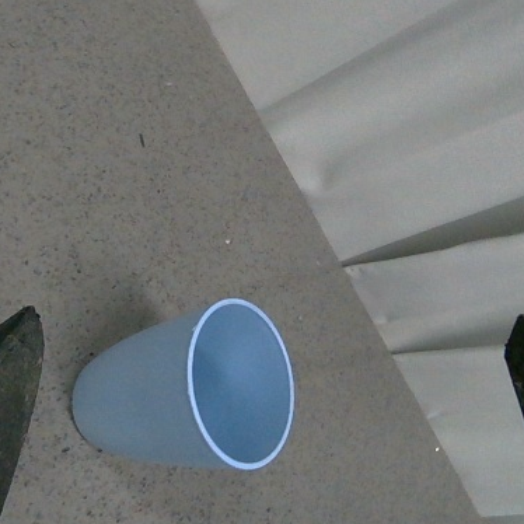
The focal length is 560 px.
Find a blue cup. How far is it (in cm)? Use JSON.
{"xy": [185, 411], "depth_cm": 23.7}
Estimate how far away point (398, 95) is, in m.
0.516
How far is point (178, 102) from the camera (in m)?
0.472
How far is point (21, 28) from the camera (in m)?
0.364
